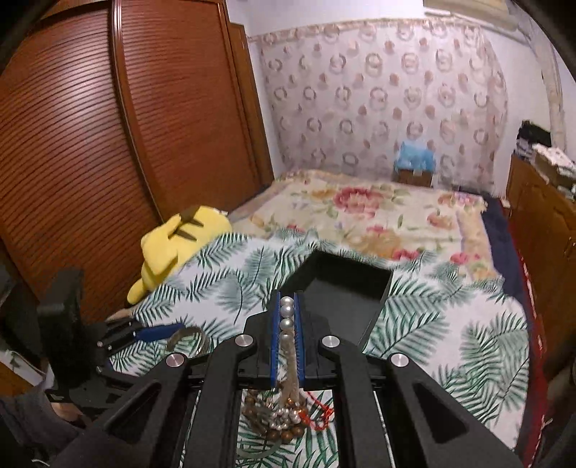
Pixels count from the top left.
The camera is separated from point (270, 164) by two hundred thirty-six centimetres.
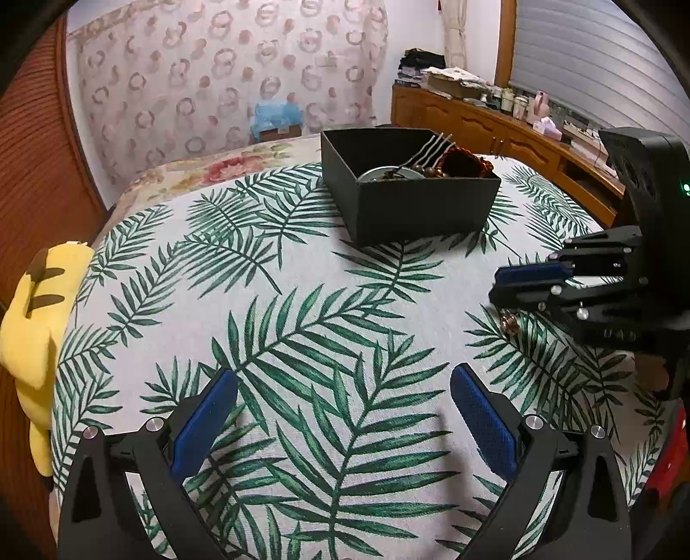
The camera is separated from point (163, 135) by one hundred thirty-one centimetres.
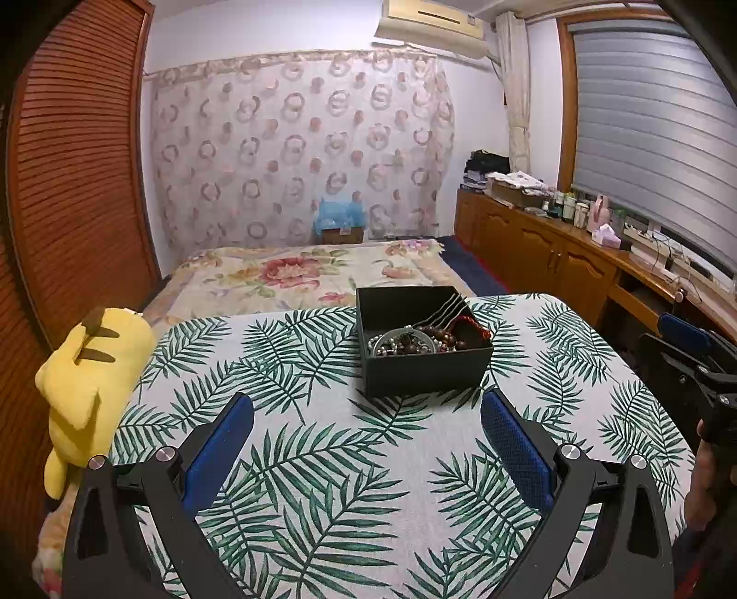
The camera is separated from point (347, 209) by two hundred centimetres.
